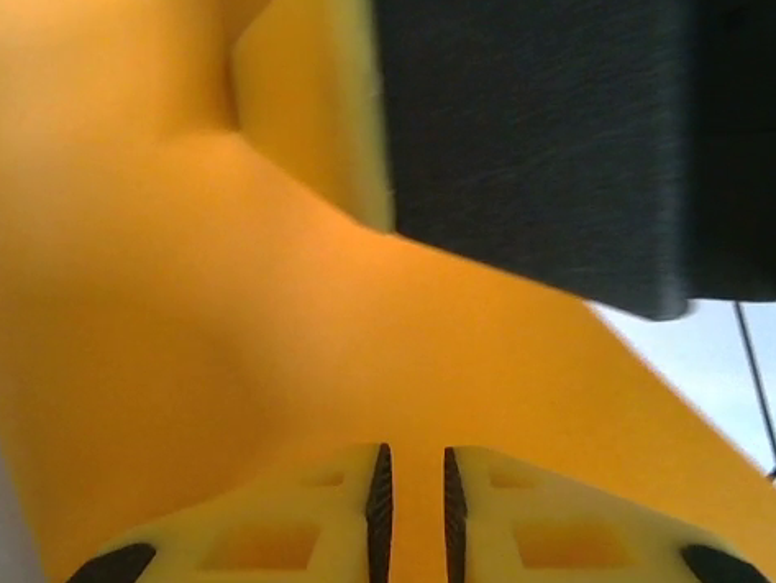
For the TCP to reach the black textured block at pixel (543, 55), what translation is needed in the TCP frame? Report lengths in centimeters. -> Right 1.2 cm, up 6.0 cm and back 0.1 cm.
